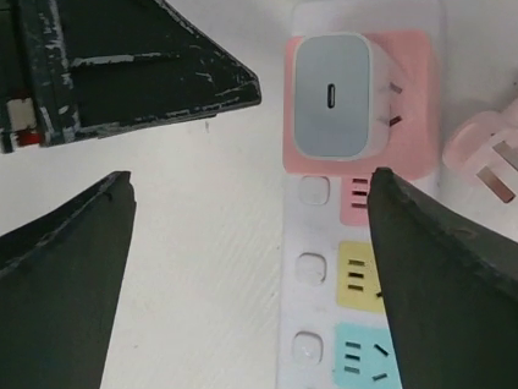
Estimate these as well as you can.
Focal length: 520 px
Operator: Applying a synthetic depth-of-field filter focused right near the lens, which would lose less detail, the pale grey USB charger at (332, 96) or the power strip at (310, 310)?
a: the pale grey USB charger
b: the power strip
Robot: a
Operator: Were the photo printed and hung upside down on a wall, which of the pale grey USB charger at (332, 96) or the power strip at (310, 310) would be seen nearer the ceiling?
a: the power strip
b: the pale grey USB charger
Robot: a
